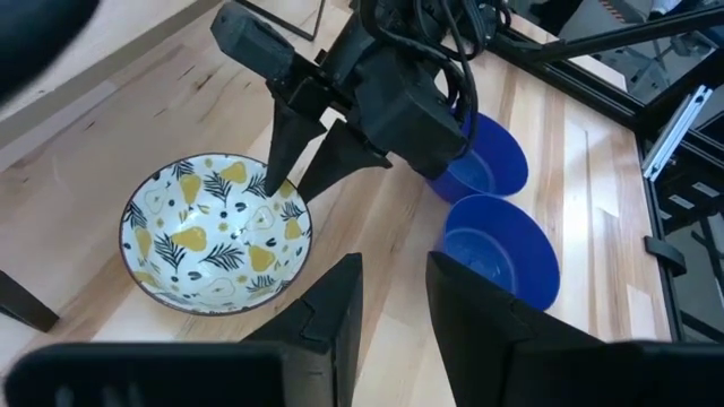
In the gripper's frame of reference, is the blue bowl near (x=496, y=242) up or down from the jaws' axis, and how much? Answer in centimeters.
The gripper should go 11.2 centimeters down.
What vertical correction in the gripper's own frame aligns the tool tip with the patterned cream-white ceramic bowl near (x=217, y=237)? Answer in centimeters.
Go 6.7 centimeters down.
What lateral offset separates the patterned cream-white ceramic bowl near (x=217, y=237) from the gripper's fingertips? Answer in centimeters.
Something like 12.8 centimeters to the left.
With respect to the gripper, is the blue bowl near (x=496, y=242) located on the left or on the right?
Right, no doubt.
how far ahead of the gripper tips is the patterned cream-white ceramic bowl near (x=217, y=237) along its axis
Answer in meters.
0.168 meters along the approach axis.
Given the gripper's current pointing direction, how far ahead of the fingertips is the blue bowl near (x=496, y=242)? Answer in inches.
Roughly 10.0 inches ahead of the tips.
